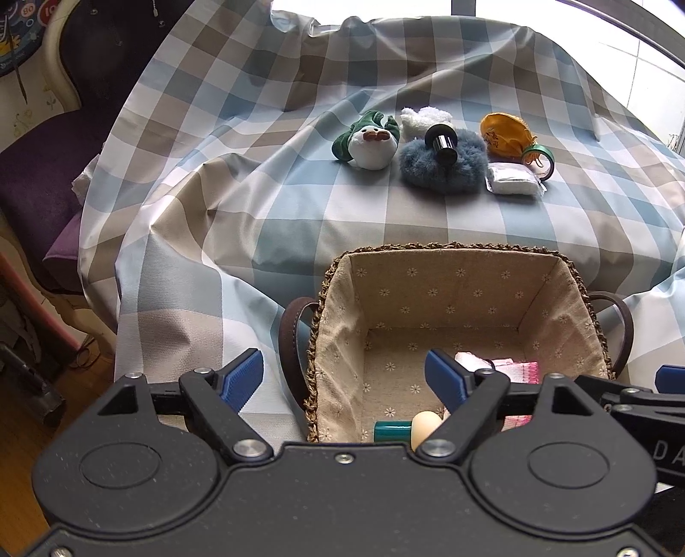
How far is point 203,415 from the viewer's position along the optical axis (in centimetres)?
6.9

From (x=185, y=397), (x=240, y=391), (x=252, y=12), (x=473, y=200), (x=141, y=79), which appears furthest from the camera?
(x=252, y=12)

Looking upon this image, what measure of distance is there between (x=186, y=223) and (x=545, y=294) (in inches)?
13.83

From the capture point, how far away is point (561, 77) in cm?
48.1

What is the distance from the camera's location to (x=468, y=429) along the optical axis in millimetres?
63

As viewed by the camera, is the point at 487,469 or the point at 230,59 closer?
the point at 487,469

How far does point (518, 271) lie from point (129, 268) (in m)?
0.328

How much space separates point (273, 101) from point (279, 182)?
0.328 m

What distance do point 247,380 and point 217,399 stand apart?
0.123 feet

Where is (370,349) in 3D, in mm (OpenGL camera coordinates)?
(24, -69, -308)

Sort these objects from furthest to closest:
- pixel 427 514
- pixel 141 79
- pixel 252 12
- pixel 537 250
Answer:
1. pixel 252 12
2. pixel 141 79
3. pixel 537 250
4. pixel 427 514

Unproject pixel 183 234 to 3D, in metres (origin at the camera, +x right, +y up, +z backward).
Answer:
(-0.144, 0.040, -0.257)

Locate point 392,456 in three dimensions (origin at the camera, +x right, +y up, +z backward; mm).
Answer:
(9, -35, -56)

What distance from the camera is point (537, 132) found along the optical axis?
466 millimetres

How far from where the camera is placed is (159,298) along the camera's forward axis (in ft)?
0.599

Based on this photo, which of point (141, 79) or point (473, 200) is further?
point (141, 79)

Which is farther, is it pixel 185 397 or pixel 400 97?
pixel 400 97

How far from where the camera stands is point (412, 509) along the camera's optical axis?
42 millimetres

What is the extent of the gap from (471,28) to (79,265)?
831 mm

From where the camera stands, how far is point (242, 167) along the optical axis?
0.377 metres

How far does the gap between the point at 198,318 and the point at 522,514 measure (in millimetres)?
196

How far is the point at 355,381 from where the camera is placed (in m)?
0.267

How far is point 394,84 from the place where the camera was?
1.837 feet
